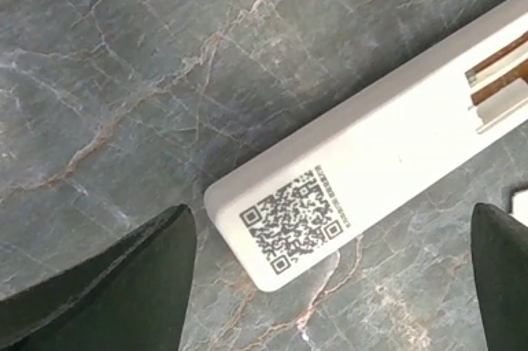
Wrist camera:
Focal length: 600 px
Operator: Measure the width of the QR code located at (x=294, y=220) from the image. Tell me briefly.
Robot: The QR code located at (x=294, y=220) has a width of 0.028 meters.
